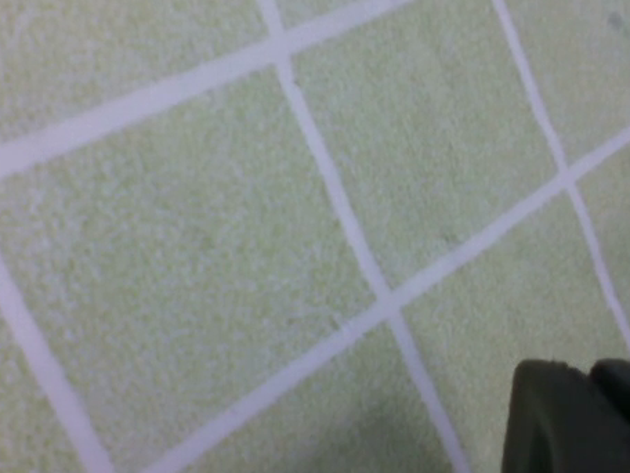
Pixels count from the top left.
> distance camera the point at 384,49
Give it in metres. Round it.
0.13 metres
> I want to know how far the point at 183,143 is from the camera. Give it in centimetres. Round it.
11 centimetres
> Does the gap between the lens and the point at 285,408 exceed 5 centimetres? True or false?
True
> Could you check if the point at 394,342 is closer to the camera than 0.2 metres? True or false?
True
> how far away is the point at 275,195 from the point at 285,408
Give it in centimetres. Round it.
3 centimetres
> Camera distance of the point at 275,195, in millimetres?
115 millimetres
